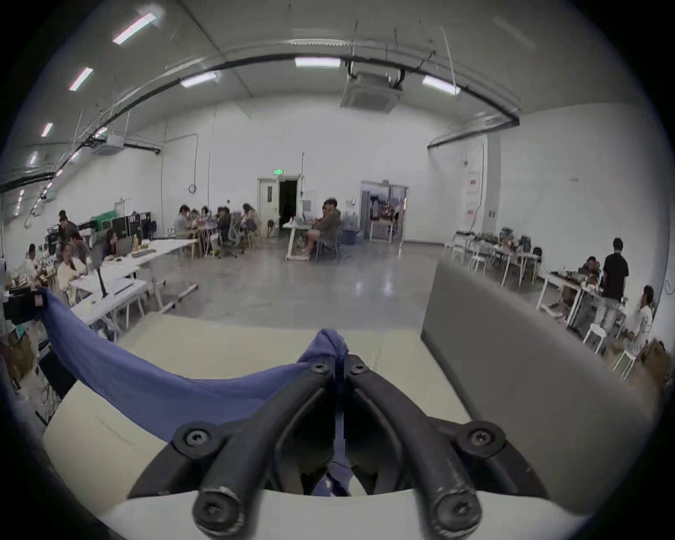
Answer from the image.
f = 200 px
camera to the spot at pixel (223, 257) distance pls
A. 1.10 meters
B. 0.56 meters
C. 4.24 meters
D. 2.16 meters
C

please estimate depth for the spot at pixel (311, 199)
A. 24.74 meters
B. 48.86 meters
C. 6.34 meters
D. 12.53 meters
C

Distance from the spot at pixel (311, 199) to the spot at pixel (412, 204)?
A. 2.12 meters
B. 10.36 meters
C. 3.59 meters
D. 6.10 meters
C

